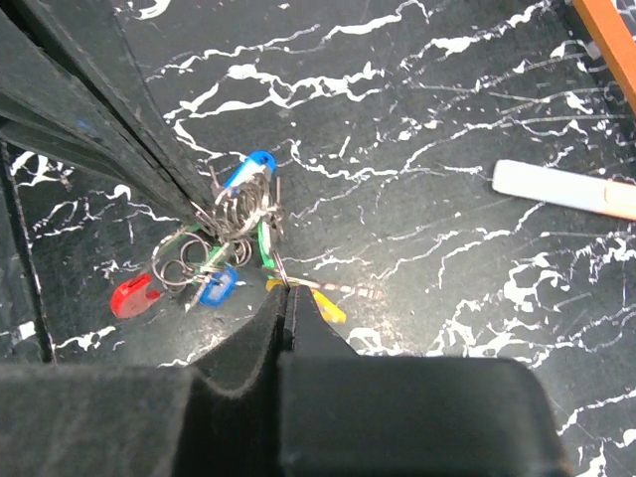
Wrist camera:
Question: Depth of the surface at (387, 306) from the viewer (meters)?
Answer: Close to 0.297 m.

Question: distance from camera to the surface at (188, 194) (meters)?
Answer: 0.148 m or so.

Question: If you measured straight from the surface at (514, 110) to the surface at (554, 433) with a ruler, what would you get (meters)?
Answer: roughly 0.336 m

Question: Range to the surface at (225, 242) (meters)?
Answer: Its depth is about 0.176 m.

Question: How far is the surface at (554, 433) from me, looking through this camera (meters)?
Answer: Around 0.031 m.

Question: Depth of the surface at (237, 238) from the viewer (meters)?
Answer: About 0.177 m from the camera.

